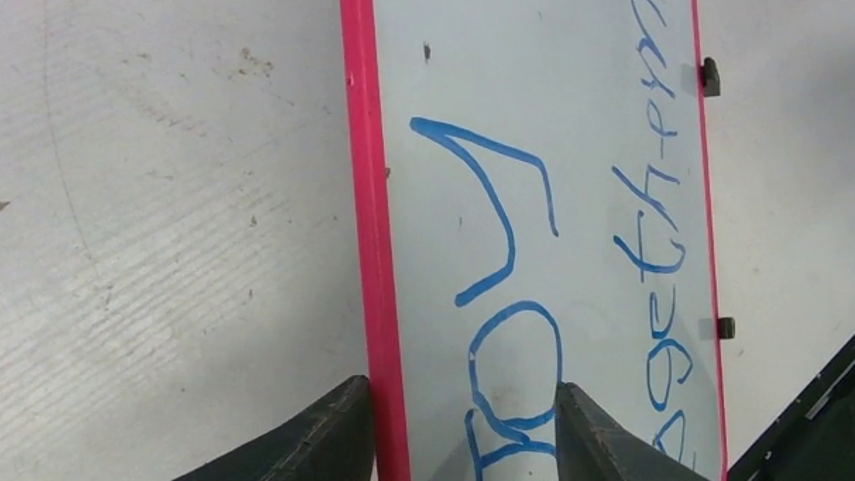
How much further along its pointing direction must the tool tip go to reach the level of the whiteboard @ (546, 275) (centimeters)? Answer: 5.7 cm
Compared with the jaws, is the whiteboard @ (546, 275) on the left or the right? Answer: Right
